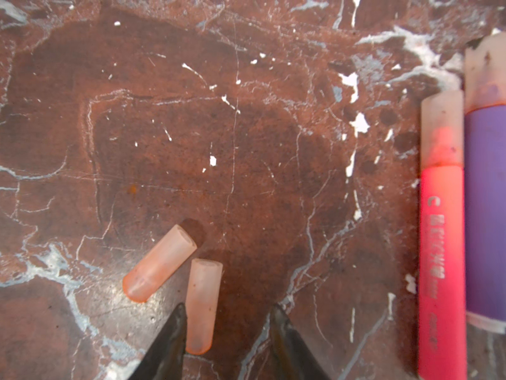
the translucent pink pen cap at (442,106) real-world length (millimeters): 35
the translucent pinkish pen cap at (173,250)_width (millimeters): 15
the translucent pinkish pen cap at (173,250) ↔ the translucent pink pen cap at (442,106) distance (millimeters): 148
